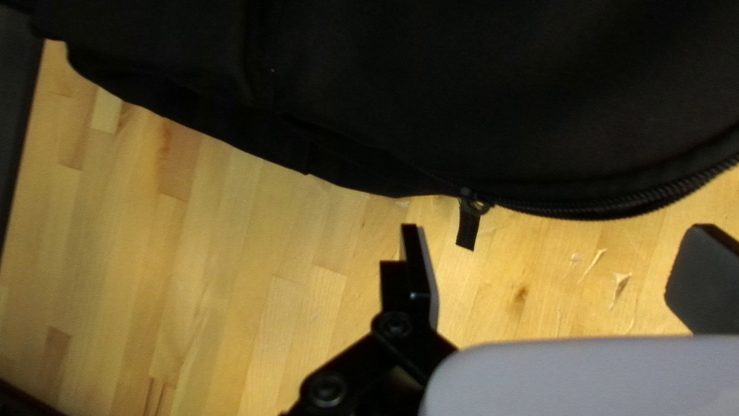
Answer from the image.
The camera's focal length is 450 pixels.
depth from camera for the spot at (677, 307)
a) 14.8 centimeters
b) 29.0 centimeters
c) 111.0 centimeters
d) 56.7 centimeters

a) 14.8 centimeters

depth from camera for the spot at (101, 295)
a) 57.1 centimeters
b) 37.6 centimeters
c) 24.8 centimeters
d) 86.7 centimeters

b) 37.6 centimeters

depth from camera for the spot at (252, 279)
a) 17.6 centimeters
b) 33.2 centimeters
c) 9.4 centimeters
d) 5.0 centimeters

b) 33.2 centimeters

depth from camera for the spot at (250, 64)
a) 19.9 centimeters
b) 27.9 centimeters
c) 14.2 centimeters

a) 19.9 centimeters

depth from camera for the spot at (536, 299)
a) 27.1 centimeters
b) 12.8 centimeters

a) 27.1 centimeters

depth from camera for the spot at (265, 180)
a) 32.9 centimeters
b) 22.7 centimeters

a) 32.9 centimeters

